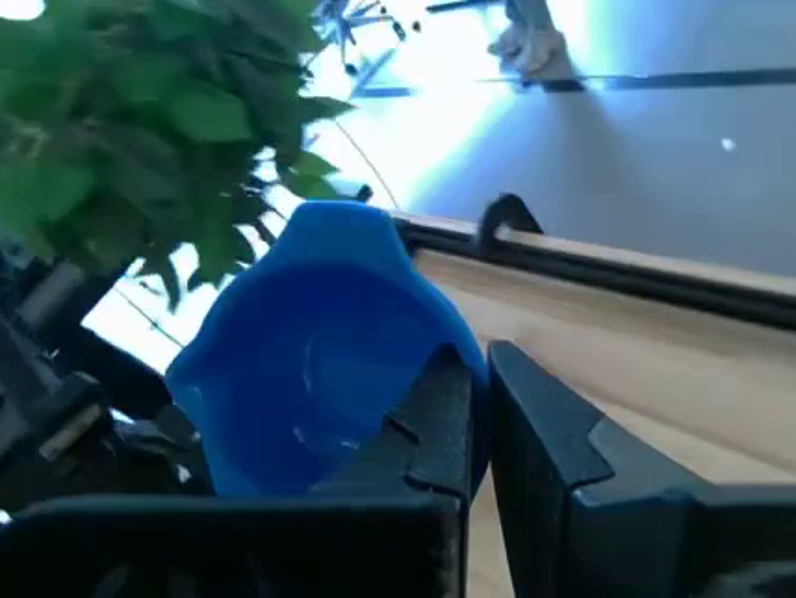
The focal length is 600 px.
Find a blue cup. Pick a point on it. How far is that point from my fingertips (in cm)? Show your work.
Where the fingertips would meet: pixel (480, 368), depth ≈ 10.9 cm
Blue cup: pixel (329, 322), depth ≈ 11.8 cm
Forward = object depth − fingertip depth = 11.8 − 10.9 = 0.9 cm
Right of the fingertips ≈ -2.9 cm
Down from the fingertips ≈ -0.7 cm
Straight-line distance = √(forward² + right² + down²) = √(0.9² + (-2.9)² + (-0.7)²) = 3.1 cm
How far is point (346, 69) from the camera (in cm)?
343.6
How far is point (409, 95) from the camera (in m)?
3.006
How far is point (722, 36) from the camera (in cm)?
204.1
